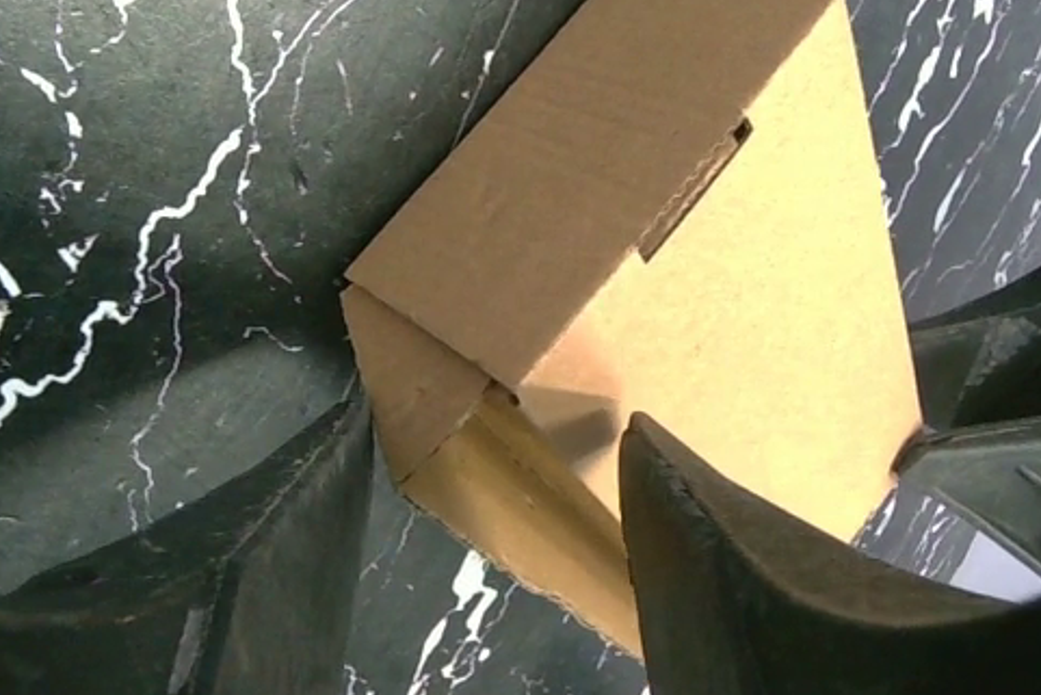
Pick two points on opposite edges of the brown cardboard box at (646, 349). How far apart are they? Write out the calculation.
Actual span ≈ 11.0 cm
Edges: (473, 544), (865, 105)
Span in the image = √((865 − 473)² + (544 − 105)²) = 589 px
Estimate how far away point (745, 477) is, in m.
0.194
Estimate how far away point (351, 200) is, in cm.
16.0
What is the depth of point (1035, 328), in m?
0.295
